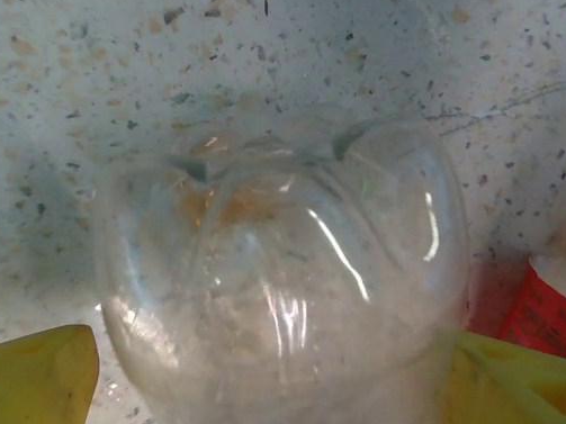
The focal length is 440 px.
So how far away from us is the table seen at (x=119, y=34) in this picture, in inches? 3.4 inches
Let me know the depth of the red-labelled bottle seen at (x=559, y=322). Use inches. 4.6 inches
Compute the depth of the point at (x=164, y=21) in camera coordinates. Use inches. 3.5 inches
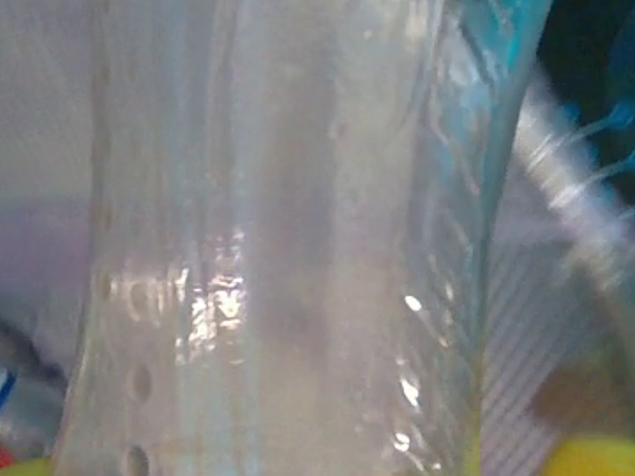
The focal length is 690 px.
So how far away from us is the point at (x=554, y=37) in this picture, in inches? 23.3 inches
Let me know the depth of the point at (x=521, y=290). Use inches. 6.6 inches
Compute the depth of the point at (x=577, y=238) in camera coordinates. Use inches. 6.4 inches
